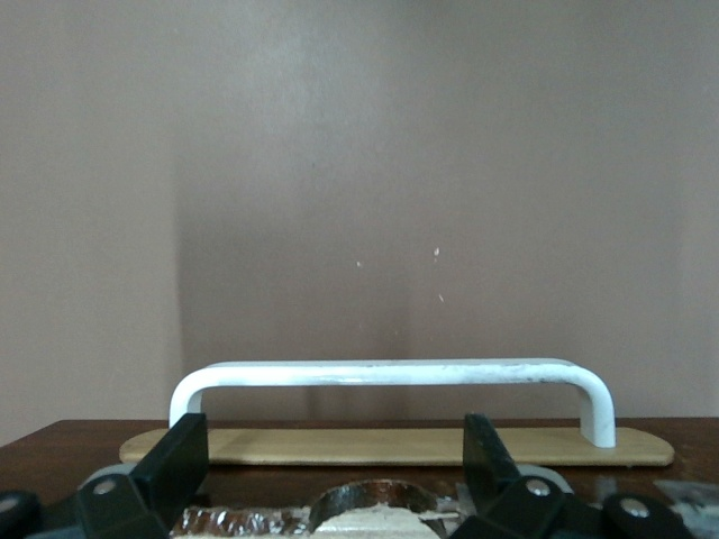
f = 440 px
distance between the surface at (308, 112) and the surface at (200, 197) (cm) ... 9.8
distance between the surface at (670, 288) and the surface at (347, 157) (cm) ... 24.1
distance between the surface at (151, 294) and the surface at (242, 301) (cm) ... 6.9
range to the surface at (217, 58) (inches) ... 12.0
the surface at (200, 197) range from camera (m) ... 0.314
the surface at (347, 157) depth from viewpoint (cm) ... 30.5
